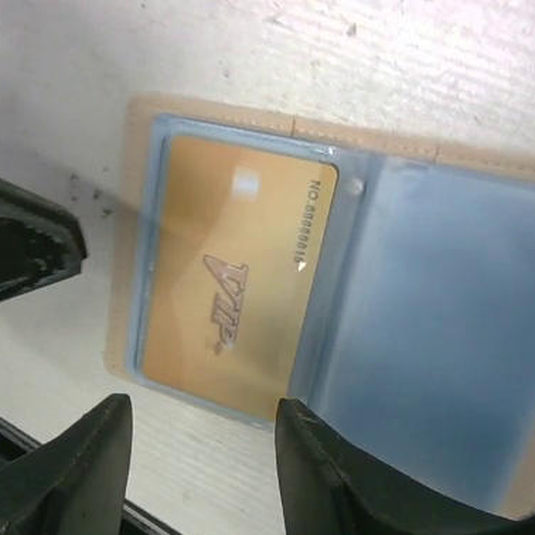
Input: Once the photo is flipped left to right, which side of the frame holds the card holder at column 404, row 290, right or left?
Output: left
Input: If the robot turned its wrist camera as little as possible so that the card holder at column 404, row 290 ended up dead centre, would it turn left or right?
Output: right
